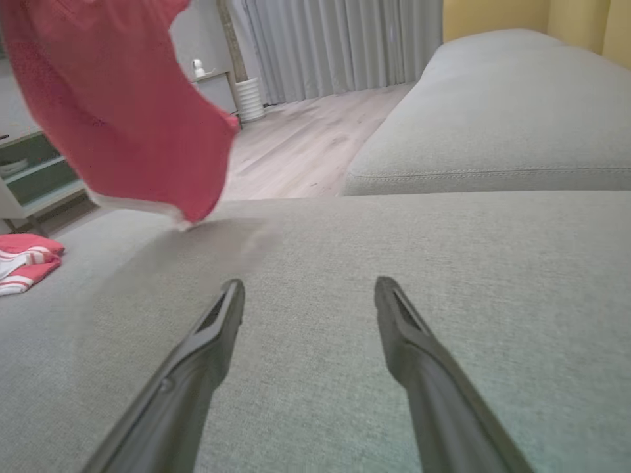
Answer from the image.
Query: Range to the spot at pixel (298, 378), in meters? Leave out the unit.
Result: 0.169
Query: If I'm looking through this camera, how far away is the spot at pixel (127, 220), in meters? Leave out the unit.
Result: 0.477
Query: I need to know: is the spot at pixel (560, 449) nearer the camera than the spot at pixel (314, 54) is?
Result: yes
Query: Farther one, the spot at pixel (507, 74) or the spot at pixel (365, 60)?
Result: spot at pixel (365, 60)
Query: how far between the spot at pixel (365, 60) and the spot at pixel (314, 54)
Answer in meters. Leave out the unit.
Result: 0.558
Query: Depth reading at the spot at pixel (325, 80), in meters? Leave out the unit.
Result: 3.613
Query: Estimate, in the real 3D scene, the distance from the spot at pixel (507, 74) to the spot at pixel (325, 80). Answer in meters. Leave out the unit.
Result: 3.101
